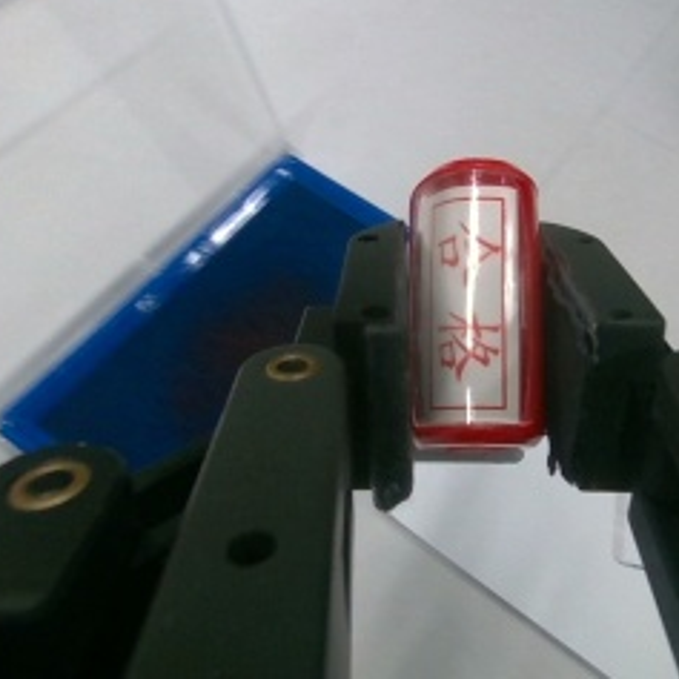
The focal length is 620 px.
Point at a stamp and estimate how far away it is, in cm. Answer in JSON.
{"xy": [471, 316], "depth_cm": 9.7}
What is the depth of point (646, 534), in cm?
8.4
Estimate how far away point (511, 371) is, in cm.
9.7
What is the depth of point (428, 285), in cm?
10.0
